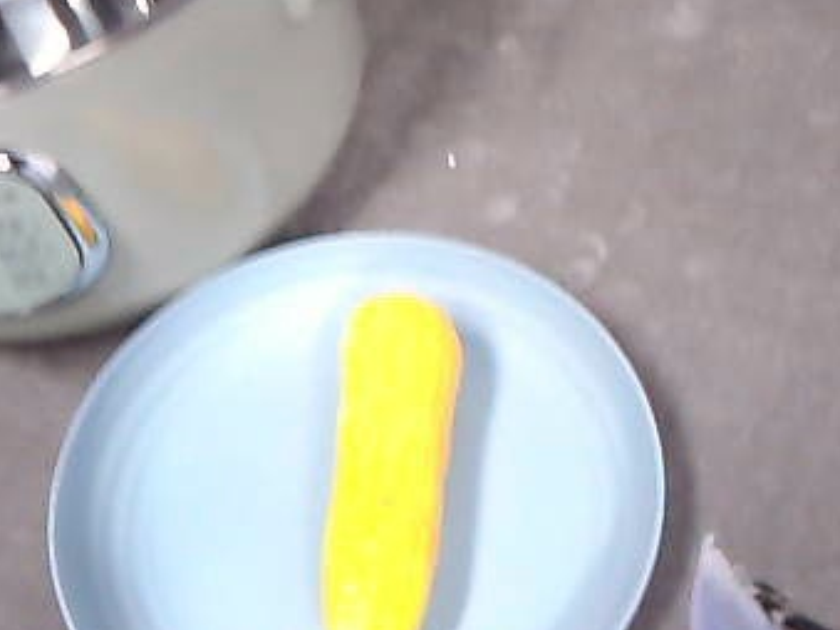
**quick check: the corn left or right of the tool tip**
right

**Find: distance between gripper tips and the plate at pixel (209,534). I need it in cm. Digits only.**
25.0

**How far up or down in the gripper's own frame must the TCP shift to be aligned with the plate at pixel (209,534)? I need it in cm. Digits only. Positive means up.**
-11.3

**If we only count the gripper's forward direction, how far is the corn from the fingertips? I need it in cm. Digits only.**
19.7

